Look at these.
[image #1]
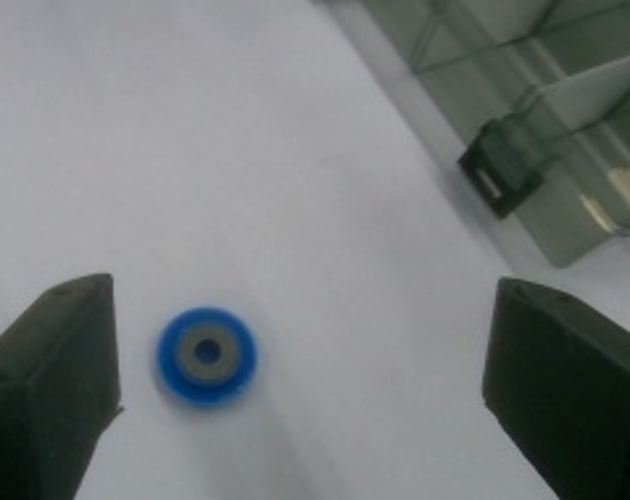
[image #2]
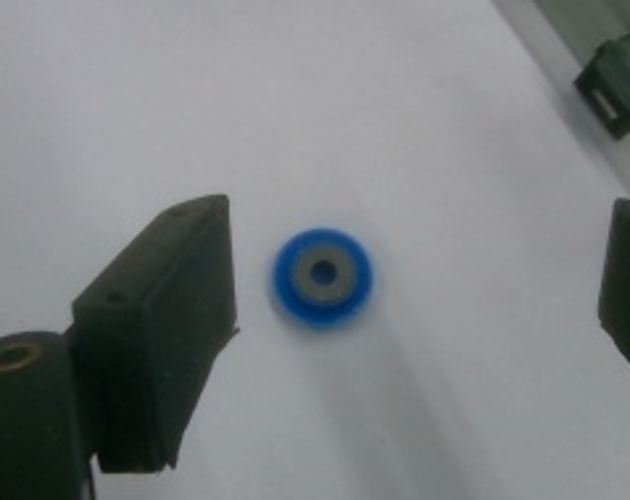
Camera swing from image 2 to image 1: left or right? right
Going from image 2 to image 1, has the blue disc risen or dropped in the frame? dropped
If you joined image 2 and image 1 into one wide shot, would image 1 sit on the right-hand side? yes
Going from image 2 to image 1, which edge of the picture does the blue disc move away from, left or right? right
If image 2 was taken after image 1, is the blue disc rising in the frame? yes
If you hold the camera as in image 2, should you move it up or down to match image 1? up
